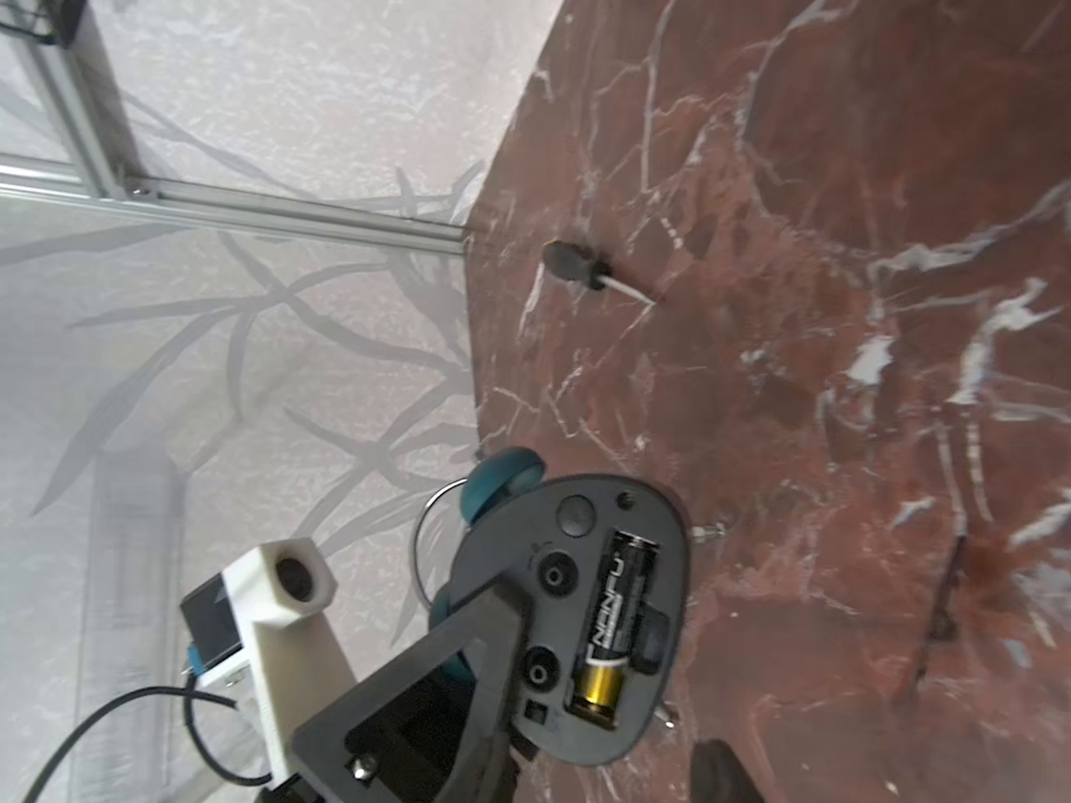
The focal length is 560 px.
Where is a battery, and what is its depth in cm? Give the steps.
Pixel: (627, 566)
Edge pixels: (587, 718), (635, 536)
Size in pixels = sqrt((635 - 587)**2 + (718 - 536)**2) = 188 px
True size ~ 5.6 cm
Distance from the camera = focal length * true size / size in pixels = 560 * 5.6 / 188 = 16.7 cm
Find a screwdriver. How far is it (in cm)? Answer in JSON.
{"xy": [572, 263], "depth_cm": 41.7}
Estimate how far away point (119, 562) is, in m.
0.584
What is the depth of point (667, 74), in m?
0.339
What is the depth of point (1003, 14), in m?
0.179
